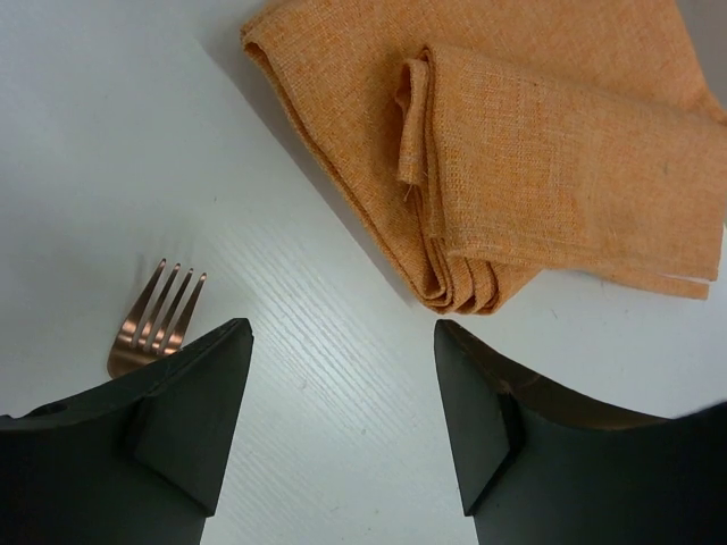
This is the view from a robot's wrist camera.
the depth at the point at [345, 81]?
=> 23.0 cm
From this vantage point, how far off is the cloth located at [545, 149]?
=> 25.5 cm
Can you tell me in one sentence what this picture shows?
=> A robot gripper's two dark fingers are over a pale surface with a copper-coloured fork and a folded orange cloth on it.
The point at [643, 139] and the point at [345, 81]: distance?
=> 22.3 cm
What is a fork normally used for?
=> Picking up and eating food.
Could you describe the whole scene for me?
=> The camera looks down at a plain, pale surface, with two dark gripper fingers coming in from the bottom corners. A folded orange cloth with a woven texture lies toward the upper right. A copper-coloured fork is on the left, with its handle hidden behind the left gripper finger.
